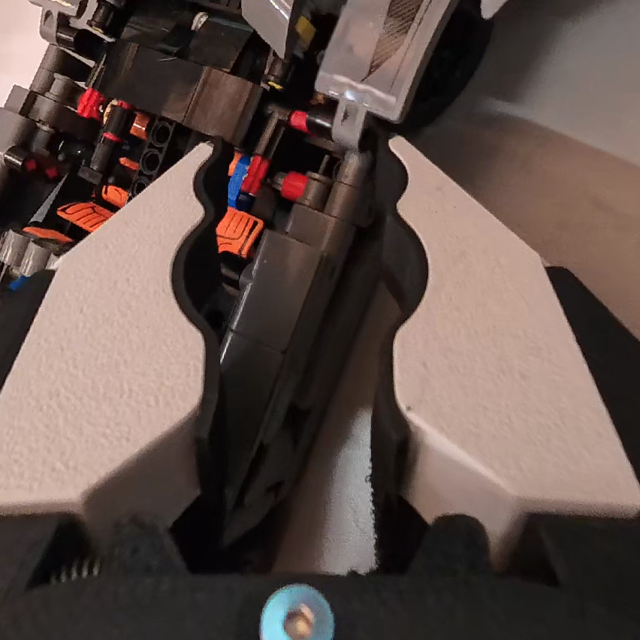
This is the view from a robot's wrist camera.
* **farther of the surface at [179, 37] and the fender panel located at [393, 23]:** surface at [179, 37]
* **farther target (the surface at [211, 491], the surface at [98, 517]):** surface at [211, 491]
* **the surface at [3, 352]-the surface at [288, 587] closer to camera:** surface at [288, 587]
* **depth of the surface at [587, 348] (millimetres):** 83
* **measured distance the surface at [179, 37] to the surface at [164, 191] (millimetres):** 64
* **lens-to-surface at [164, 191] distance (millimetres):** 108
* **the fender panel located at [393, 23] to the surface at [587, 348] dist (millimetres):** 78
